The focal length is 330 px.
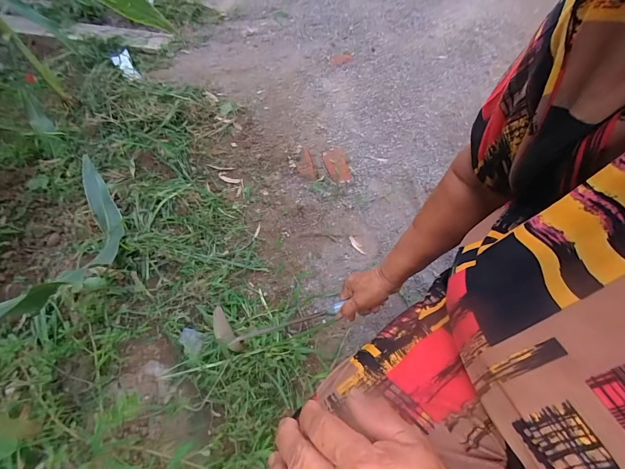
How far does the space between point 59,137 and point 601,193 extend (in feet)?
3.970

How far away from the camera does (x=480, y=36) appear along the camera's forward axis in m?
1.073

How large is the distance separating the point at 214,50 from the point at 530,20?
112.5 cm

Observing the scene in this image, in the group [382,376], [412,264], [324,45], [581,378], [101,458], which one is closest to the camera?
[581,378]

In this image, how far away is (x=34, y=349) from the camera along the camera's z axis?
63.2 centimetres

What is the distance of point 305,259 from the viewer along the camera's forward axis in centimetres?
77.8

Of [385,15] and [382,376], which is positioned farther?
[385,15]

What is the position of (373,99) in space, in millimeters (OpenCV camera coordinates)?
(183, -406, 987)

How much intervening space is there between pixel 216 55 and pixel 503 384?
55.99 inches

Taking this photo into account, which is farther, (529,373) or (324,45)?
(324,45)

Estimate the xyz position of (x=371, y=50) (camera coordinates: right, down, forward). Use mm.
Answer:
(202, -633, 1124)

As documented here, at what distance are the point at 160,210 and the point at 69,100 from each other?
65.5 cm

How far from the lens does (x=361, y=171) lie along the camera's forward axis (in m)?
0.857

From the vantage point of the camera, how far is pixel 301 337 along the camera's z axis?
0.658m

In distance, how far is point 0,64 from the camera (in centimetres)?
141.0

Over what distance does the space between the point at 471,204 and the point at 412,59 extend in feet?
2.821

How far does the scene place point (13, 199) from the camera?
0.892 m

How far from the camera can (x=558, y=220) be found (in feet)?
0.631

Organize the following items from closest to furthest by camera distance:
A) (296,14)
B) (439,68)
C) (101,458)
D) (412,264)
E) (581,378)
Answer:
(581,378)
(412,264)
(101,458)
(439,68)
(296,14)

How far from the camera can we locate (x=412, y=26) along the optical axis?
1165 millimetres

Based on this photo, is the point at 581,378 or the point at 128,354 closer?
the point at 581,378

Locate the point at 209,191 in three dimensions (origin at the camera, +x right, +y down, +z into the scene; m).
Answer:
(-0.273, -0.113, 0.870)

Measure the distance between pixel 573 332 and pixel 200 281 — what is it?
634 mm
